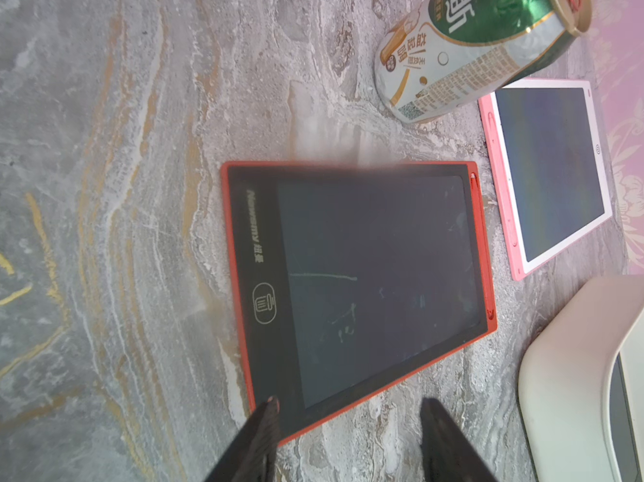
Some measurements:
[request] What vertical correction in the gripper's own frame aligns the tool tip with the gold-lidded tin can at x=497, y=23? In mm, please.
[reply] 101 mm up
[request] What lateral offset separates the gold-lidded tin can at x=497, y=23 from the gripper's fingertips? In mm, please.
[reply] 71 mm right
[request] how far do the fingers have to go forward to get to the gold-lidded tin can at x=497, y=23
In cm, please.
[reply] 12.0 cm
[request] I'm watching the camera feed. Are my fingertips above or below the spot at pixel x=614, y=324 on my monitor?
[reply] below
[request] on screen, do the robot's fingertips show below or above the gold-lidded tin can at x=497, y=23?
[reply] below
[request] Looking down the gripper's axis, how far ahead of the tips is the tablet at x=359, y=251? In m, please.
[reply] 0.123 m
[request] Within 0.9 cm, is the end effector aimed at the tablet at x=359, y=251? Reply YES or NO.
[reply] NO
